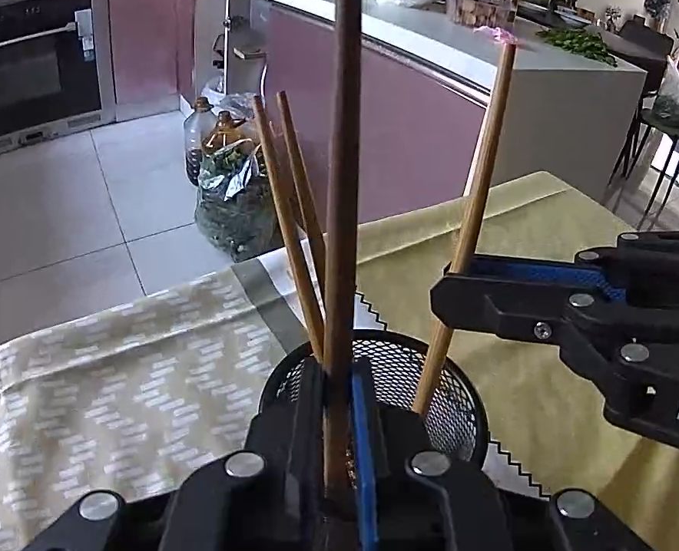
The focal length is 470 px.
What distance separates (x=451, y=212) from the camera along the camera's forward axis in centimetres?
45.4

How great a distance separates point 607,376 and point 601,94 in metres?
0.958

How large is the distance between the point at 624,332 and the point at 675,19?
7495 mm

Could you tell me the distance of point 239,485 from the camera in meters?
0.075

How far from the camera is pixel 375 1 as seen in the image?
38.72 inches

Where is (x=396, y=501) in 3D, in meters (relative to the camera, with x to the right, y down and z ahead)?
(0.010, 0.040, 0.077)

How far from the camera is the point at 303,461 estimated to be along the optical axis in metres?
0.083

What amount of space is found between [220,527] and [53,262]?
62.83 inches

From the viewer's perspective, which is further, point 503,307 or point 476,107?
point 476,107

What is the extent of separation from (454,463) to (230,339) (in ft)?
0.832

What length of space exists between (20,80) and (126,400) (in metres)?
2.185

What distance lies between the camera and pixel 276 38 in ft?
3.955

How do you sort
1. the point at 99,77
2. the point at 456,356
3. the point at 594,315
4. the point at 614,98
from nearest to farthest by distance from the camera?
the point at 594,315 → the point at 456,356 → the point at 614,98 → the point at 99,77

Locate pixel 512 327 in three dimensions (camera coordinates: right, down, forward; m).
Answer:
(0.051, 0.015, 0.132)

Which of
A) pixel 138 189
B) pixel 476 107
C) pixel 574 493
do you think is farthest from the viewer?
pixel 138 189

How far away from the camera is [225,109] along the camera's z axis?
159.0 cm

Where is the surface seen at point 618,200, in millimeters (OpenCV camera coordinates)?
(1628, -418, 2391)

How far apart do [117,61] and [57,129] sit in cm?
44.8

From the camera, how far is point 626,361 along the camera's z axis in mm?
89

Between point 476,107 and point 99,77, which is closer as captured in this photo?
point 476,107

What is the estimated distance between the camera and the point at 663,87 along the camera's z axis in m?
1.816

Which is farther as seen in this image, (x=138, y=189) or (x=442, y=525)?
(x=138, y=189)

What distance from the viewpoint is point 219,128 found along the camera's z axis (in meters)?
1.533
